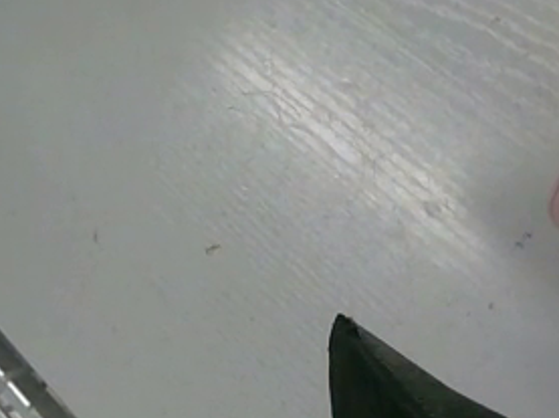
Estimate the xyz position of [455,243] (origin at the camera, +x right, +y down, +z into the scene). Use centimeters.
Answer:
(5.2, 1.1, 24.7)

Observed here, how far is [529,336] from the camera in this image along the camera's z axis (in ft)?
0.783

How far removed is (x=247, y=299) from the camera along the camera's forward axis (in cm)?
28.7

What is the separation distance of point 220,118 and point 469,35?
9.0 centimetres

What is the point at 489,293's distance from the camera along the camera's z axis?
0.798 ft

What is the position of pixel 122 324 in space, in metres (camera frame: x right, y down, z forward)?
(-0.065, 0.047, 0.319)

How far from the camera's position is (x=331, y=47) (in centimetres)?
26.1

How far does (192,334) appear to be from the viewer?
0.986ft

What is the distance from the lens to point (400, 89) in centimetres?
25.1

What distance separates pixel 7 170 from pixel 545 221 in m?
0.226

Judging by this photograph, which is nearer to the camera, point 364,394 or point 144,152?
point 364,394

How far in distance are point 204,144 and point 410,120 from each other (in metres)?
0.077

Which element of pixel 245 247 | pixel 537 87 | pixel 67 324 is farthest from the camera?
pixel 67 324

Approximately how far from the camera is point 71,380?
0.337m

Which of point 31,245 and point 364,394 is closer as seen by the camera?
point 364,394

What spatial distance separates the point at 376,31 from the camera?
0.829 ft

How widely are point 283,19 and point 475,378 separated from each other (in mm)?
130

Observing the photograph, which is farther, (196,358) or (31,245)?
(31,245)

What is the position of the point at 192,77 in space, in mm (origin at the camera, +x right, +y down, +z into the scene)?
(-32, -48, 289)

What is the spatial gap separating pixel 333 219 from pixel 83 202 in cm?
11.4

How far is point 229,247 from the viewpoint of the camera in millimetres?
288

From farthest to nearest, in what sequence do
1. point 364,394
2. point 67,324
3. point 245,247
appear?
point 67,324 > point 245,247 > point 364,394

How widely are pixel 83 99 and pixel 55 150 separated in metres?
0.027
